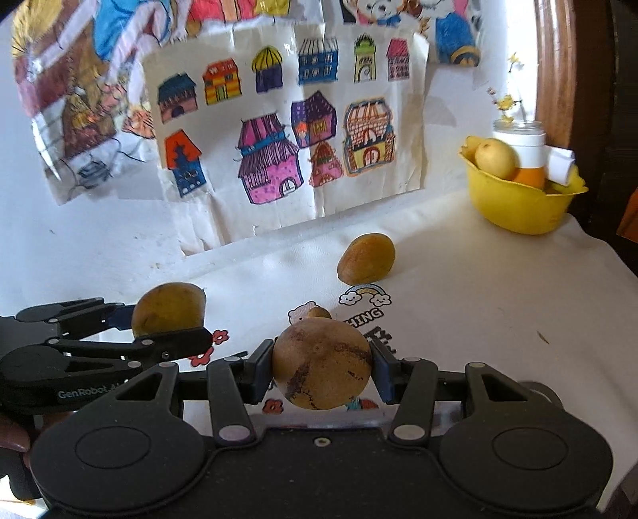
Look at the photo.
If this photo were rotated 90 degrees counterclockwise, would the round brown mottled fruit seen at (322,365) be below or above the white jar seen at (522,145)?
below
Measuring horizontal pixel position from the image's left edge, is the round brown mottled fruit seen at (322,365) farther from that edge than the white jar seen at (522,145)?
no
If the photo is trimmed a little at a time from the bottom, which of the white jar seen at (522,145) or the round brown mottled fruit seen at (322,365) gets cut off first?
the round brown mottled fruit
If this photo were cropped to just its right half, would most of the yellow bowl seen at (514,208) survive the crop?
yes
